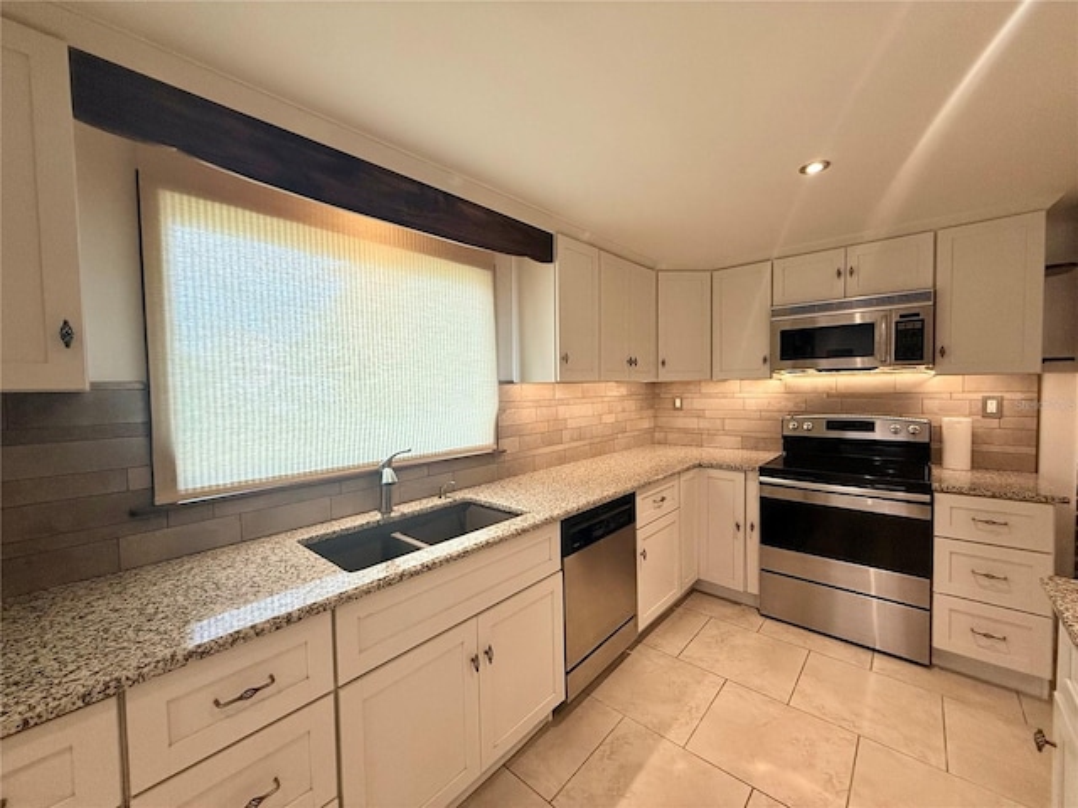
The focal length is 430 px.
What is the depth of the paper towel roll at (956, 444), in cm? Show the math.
Edges: (957, 417), (956, 471)
Physical span: about 30.3 cm
Span in pixels = sqrt((957 - 956)^2 + (471 - 417)^2) = 54 px
Depth = focal length * physical span / span in pixels = 430 * 30.3 / 54 = 241.3 cm
